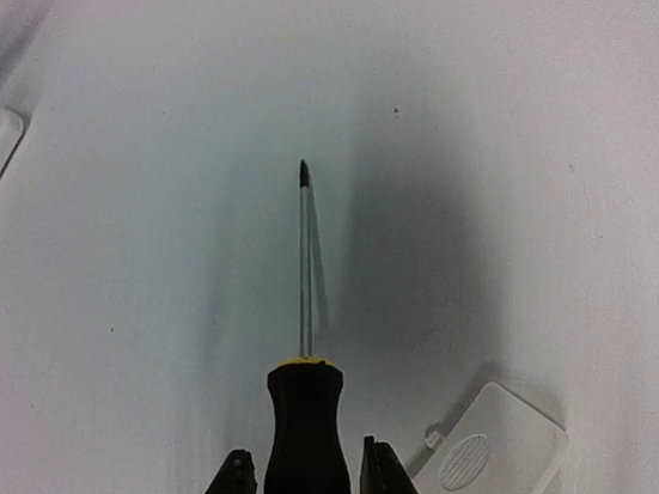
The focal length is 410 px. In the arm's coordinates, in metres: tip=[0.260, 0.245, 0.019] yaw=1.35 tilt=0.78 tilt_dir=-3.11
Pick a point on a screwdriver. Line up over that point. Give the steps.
Screwdriver: at (307, 269)
Where the gripper would land: (304, 467)
Offset right in the image: about -0.005 m
Offset up in the image: about 0.058 m
Image right, in the arm's axes = (cos(yaw), sin(yaw)) = (cos(1.35), sin(1.35)) = (0.219, 0.976)
Image up, in the arm's axes = (-sin(yaw), cos(yaw)) = (-0.976, 0.219)
Move = offset right * image right + offset up * image up = -0.005 * (0.219, 0.976) + 0.058 * (-0.976, 0.219) = (-0.058, 0.008) m
Target = tip + move = (0.260, 0.245) + (-0.058, 0.008) = (0.202, 0.253) m
Length of the move = sqrt((-0.058)^2 + 0.008^2) = 0.059 m
Lined up already (within 0.02 m)? 0.059 >= 0.02, so no
